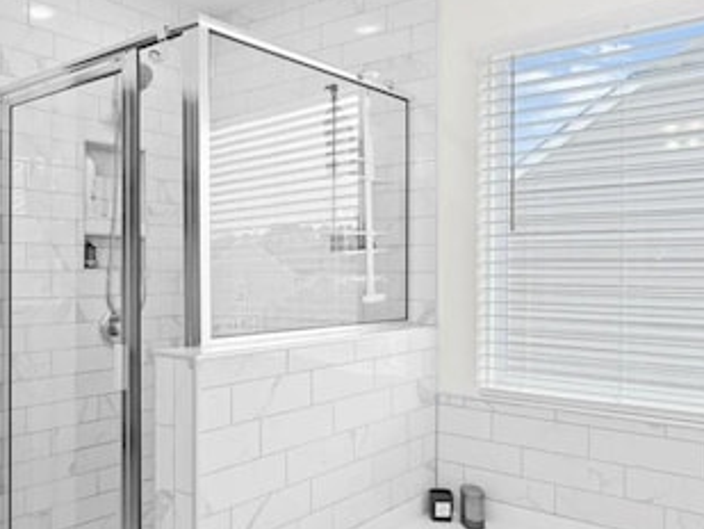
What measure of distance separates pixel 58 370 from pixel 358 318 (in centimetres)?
103

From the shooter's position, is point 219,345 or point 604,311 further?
point 604,311

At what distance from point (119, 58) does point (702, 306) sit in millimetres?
1850

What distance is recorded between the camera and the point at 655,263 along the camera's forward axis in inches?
86.1

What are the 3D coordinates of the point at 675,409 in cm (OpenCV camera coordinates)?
(94, 42, 214)

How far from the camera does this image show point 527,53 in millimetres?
2396

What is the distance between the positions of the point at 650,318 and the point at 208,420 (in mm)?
1359

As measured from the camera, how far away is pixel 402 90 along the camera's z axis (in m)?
2.65

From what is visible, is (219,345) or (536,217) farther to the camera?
(536,217)

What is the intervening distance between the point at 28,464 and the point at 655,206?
7.28 ft

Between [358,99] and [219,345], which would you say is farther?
[358,99]

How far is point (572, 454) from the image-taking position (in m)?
2.30

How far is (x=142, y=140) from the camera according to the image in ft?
6.58

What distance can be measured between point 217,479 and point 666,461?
4.37 feet

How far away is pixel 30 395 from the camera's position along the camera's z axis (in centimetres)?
235

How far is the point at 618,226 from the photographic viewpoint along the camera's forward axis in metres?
2.25

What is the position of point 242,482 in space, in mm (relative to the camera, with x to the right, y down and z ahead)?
(-289, 567, 1796)

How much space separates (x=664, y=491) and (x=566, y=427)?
320mm

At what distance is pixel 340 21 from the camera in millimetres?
2825

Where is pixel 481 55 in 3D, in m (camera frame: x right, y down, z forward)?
(0.44, -0.72, 2.47)

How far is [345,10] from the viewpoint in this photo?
2.81m
